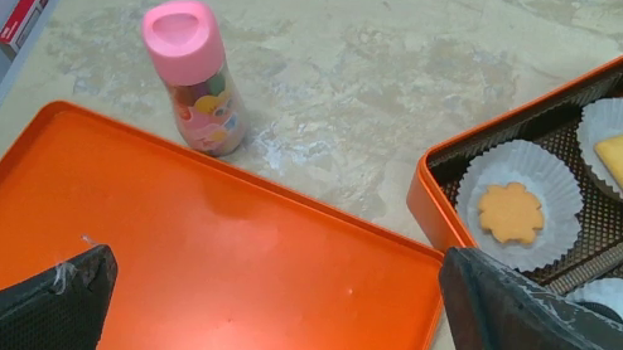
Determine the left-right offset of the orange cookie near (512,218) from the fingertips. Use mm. 135 mm to the right
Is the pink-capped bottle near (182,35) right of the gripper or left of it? Left
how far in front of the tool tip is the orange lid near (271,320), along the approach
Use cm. 8 cm
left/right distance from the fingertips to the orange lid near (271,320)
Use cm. 2 cm to the left
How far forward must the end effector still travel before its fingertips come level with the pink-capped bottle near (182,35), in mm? 171 mm
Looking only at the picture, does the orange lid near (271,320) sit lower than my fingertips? Yes
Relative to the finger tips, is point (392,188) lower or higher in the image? Higher
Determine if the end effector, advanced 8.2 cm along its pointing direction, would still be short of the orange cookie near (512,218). Yes
